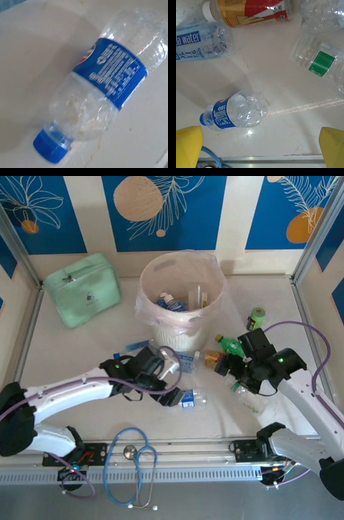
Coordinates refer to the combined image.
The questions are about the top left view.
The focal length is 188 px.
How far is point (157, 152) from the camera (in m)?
0.22
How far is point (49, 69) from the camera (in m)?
0.19
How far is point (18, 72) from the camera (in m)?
0.18
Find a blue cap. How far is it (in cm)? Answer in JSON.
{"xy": [50, 145], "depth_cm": 15.2}
